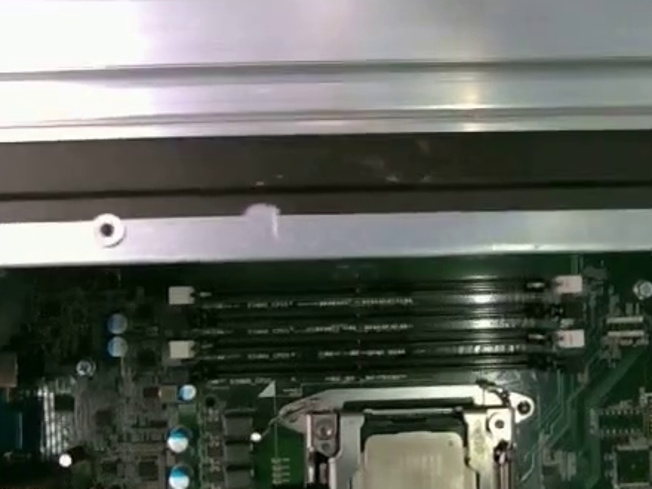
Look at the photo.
Give me the depth of the chip at (415, 486). I need it in centimeters. A rough figure will do.
23
What's the depth to pixel (304, 55) in centimeters? A rough figure will do.
27
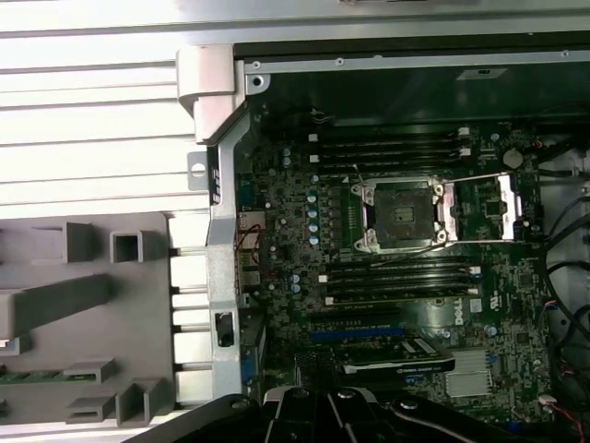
Give me the depth of the socket at (403, 215). I need it in centimeters. A rough figure will do.
36
What's the depth to pixel (159, 123) in centimeters? A rough figure will do.
38
